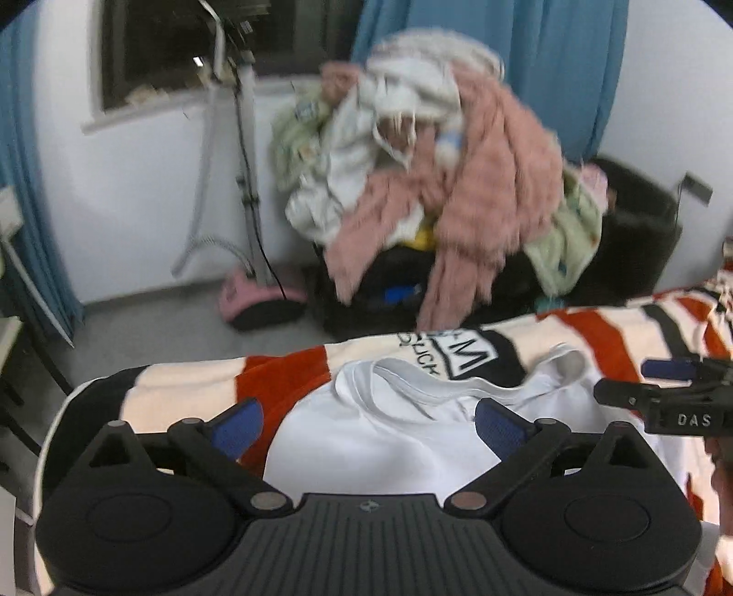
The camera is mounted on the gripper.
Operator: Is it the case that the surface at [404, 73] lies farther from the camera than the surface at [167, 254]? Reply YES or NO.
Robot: NO
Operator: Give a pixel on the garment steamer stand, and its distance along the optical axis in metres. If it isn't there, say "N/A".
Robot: [247, 193], 0.874 m
